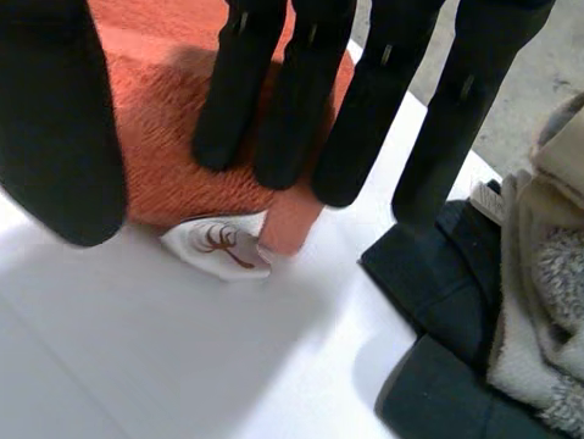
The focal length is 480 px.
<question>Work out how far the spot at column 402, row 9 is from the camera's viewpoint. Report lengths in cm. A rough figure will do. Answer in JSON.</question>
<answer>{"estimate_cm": 12}</answer>
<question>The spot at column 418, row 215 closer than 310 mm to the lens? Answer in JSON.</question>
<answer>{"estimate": true}</answer>
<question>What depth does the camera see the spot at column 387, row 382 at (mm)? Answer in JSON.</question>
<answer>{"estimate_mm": 182}</answer>
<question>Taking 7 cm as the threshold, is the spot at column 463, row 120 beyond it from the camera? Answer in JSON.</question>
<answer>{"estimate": true}</answer>
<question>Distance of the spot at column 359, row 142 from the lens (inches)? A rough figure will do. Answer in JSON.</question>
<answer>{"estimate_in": 5}</answer>
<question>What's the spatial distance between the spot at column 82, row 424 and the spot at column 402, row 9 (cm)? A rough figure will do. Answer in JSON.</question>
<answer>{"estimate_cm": 12}</answer>
